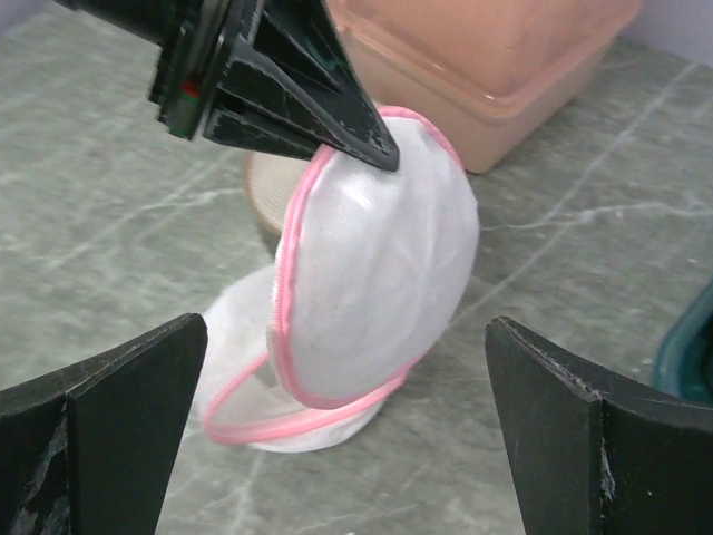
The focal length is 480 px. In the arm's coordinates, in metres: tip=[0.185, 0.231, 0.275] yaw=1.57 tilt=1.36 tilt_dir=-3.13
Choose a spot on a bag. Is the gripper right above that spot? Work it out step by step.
Bag: at (324, 326)
Spot straight below the gripper: (379, 445)
Gap right in the picture ≈ -0.014 m
Gap up in the picture ≈ 0.018 m
Picture right, in the arm's axes = (cos(yaw), sin(yaw)) = (cos(1.57), sin(1.57)) = (0.001, 1.000)
Picture up, in the arm's axes = (-sin(yaw), cos(yaw)) = (-1.000, 0.001)
Move = gap right · picture right + gap up · picture up = -0.014 · (0.001, 1.000) + 0.018 · (-1.000, 0.001) = (-0.018, -0.014) m
New position = tip + move = (0.185, 0.231) + (-0.018, -0.014) = (0.167, 0.217) m
Length of the move = √((-0.018)² + (-0.014)²) = 0.023 m
Lined up (within 0.02 m)? 0.023 ≥ 0.02, so no
